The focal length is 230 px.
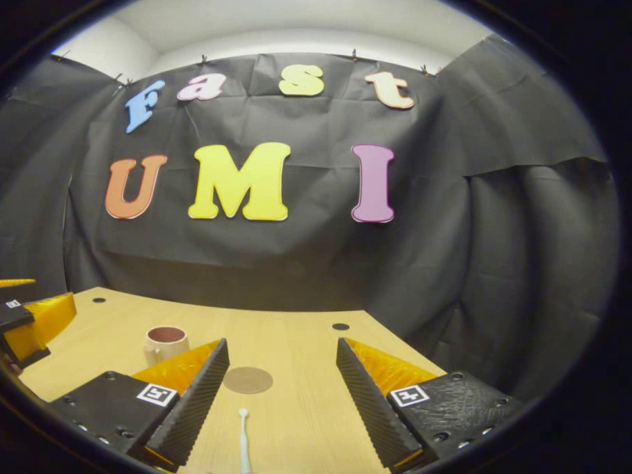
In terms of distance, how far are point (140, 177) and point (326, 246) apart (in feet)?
2.72

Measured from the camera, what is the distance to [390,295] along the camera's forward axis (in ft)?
2.52

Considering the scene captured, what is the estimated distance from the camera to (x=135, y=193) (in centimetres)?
68.3

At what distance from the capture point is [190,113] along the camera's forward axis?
0.72m

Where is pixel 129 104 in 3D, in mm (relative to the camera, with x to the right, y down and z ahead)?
(-1013, -893, 691)

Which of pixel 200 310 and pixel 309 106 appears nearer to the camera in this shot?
pixel 200 310

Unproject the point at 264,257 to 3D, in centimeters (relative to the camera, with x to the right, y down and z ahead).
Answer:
(-17.1, 7.6, 72.4)

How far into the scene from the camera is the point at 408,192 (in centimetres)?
75.4

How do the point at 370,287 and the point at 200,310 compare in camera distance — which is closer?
the point at 200,310

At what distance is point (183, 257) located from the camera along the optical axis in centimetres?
68.7

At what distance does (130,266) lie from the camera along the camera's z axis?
25.74 inches

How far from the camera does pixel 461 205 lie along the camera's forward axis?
745 millimetres

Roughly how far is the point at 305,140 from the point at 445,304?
2.979 feet

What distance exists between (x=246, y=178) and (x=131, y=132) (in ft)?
2.41

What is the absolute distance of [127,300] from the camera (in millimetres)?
592

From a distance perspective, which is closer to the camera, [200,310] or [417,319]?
[200,310]

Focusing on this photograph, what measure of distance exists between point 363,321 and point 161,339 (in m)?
0.60
